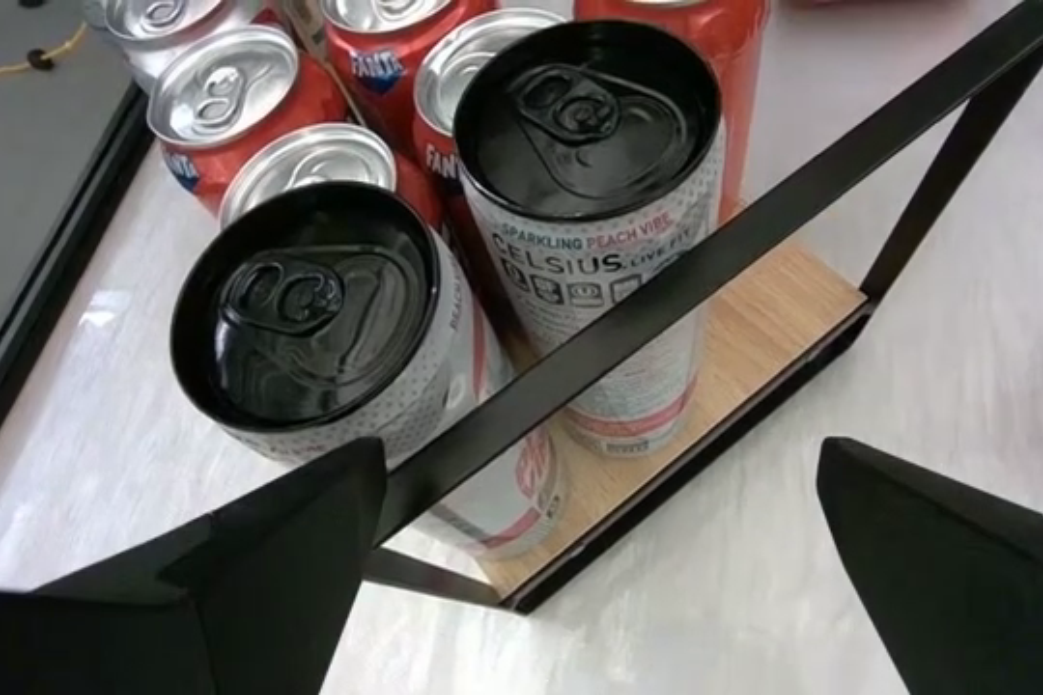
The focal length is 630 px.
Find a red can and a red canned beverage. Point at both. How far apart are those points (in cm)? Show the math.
Red can: at (333, 151), depth ≈ 18.1 cm
Red canned beverage: at (244, 89), depth ≈ 20.2 cm
Gap across the image ≈ 4.6 cm
Depth gap = 20.2 - 18.1 = 2.1 cm
Straight-line distance = √(gap across the image² + depth gap²) = √(4.6² + 2.1²) = 5.1 cm
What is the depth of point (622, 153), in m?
0.123
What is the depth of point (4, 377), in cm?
37.4
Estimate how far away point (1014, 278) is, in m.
0.300
